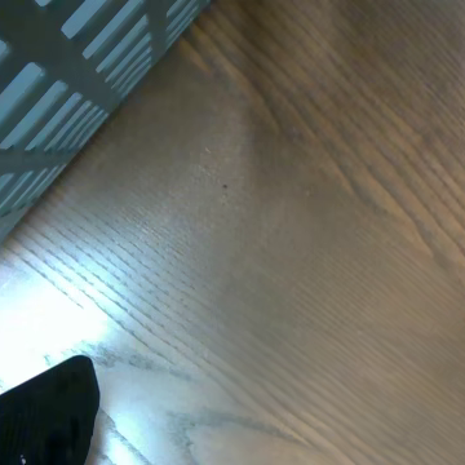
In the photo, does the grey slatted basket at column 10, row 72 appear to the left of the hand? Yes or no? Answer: yes
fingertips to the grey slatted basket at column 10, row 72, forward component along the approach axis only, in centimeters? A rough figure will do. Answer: 5
